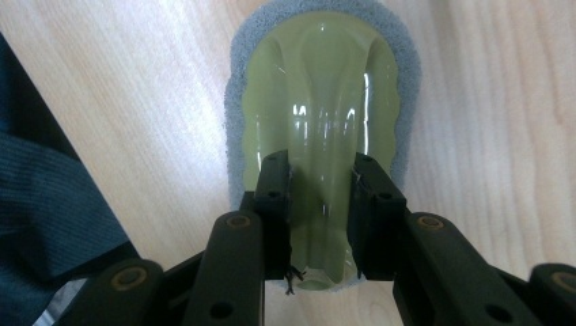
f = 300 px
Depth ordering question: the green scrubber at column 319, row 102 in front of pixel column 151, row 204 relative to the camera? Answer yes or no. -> yes
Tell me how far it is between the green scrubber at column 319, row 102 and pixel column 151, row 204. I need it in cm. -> 13.2 cm
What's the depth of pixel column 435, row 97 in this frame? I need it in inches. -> 6.2 in
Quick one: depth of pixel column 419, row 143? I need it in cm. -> 16.4 cm
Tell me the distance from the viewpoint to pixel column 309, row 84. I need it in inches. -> 3.3 in
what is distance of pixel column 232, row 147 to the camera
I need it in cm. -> 11.5 cm
